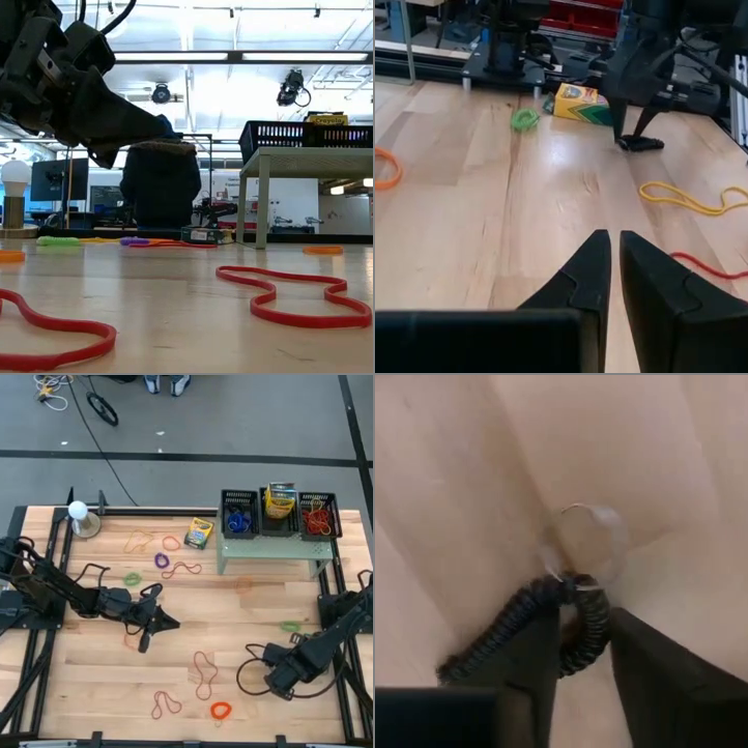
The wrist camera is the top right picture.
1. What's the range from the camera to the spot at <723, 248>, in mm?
approximately 293 millimetres
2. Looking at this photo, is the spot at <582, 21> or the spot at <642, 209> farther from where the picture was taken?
the spot at <582, 21>
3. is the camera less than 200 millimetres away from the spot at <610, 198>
nope
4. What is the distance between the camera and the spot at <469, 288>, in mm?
approximately 228 millimetres
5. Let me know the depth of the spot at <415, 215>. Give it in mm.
approximately 278 millimetres
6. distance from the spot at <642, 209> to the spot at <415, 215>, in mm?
approximately 203 millimetres
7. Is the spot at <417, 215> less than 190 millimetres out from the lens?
nope
